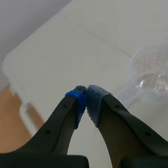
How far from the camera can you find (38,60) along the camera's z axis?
0.416 m

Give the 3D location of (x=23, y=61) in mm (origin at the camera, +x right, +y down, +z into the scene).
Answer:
(-192, -71, 429)

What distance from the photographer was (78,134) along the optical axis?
286 millimetres

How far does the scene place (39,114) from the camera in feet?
1.089

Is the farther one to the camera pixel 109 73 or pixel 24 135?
pixel 24 135

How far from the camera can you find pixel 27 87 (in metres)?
0.377

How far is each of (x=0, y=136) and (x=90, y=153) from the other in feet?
1.647

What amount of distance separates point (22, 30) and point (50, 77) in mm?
366

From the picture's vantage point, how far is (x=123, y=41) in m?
0.375

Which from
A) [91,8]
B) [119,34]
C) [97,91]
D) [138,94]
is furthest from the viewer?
[91,8]

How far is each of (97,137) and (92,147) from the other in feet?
0.068

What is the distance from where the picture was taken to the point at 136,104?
29.0cm

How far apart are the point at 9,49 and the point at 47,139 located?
2.176 feet

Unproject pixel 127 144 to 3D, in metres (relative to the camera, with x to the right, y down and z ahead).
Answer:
(0.022, 0.031, 0.071)

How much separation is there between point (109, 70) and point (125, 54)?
6.0cm

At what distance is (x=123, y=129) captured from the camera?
0.247ft

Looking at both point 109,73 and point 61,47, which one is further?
point 61,47

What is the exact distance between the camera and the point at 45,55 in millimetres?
419

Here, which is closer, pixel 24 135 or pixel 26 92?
pixel 26 92

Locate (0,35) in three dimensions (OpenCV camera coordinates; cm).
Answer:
(-34.8, -20.3, 55.0)

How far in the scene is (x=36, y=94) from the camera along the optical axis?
14.13 inches

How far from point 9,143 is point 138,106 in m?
0.537

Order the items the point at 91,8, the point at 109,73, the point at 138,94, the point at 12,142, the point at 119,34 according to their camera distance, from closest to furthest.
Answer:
the point at 138,94, the point at 109,73, the point at 119,34, the point at 91,8, the point at 12,142
